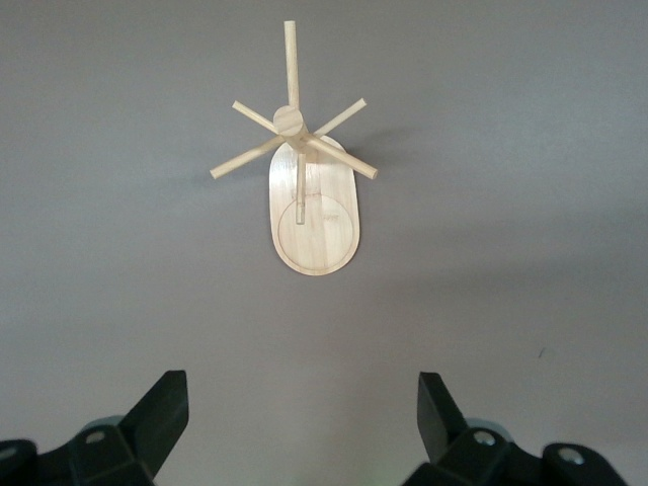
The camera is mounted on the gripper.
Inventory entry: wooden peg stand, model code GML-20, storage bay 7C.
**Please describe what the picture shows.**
A light wooden stand with several pegs radiating from a central post rests on a plain grey surface, with two black gripper fingers visible at the lower edge.

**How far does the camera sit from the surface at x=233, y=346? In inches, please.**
Roughly 25.7in

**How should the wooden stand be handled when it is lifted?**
It should be grasped securely by its central post or base, avoiding strain on the thin pegs.

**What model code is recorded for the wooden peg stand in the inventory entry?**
The recorded model code is GML-20.

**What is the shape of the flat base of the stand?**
An elongated oval with rounded ends

